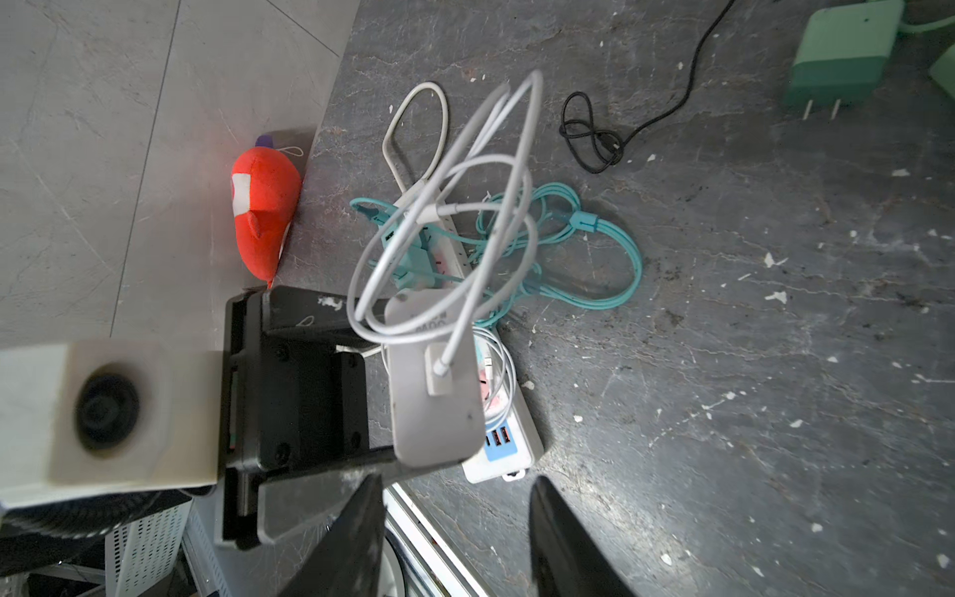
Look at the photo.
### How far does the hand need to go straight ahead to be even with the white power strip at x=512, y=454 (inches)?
5.8in

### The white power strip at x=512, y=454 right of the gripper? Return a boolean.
true

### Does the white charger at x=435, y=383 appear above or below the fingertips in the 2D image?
above

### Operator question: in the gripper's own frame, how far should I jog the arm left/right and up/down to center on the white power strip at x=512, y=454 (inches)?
right by 2.0in, down by 6.6in

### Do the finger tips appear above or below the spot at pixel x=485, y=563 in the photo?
above

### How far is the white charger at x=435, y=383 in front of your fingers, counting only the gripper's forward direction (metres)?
0.013m

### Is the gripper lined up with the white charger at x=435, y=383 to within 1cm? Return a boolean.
false

